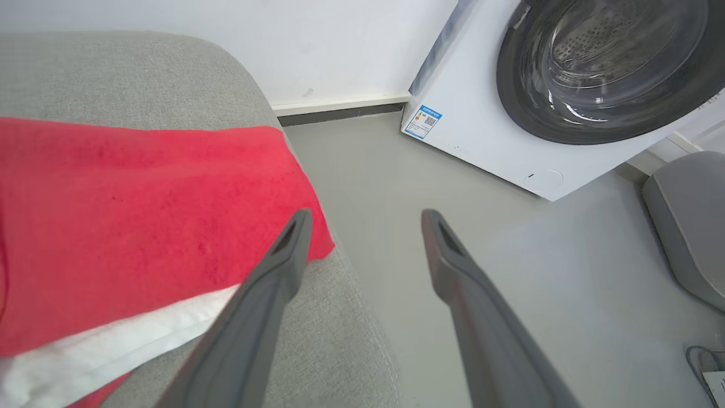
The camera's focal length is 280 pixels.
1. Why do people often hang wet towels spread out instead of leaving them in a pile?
Spreading them out lets air reach more of the fabric, so they dry faster and are less likely to smell musty.
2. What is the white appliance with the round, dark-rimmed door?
a front-loading washing machine
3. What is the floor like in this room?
The floor is smooth, plain and grey.
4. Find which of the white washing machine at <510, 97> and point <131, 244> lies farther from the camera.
the white washing machine at <510, 97>
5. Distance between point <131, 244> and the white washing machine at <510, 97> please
approx. 76.8 cm
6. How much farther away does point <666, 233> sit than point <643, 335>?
approx. 26.5 cm
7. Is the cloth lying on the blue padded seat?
The padded surface under the cloth is grey, not blue.
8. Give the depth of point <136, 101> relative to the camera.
approx. 23.8 cm
